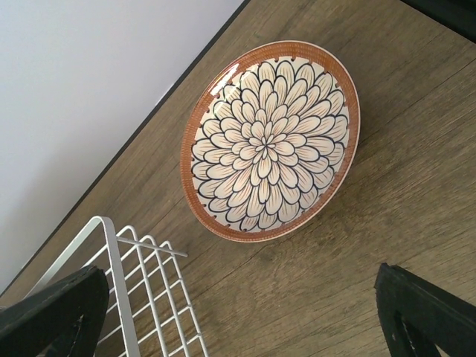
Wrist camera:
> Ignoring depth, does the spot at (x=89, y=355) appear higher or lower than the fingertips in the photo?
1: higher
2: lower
2
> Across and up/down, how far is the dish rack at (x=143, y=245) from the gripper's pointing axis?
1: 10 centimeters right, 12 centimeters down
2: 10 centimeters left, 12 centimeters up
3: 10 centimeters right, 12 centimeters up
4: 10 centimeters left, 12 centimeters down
4
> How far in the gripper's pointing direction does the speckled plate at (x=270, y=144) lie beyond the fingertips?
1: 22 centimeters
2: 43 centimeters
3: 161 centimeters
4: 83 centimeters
1
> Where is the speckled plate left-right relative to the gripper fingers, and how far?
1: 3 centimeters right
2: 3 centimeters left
1
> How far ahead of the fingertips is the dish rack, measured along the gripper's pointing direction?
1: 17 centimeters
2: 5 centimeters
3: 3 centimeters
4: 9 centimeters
1
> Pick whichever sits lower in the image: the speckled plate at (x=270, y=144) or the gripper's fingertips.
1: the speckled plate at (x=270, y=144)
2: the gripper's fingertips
2
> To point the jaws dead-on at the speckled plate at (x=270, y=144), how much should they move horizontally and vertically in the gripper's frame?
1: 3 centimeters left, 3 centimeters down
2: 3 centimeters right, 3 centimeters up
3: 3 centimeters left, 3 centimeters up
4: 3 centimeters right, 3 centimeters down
4
